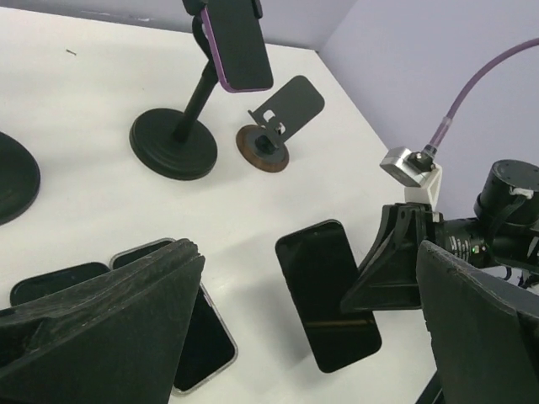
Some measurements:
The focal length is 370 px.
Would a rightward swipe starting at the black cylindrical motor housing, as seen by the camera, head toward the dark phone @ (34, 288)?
no
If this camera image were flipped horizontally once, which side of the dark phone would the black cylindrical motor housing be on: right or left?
left
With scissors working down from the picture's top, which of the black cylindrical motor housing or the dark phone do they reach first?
the black cylindrical motor housing
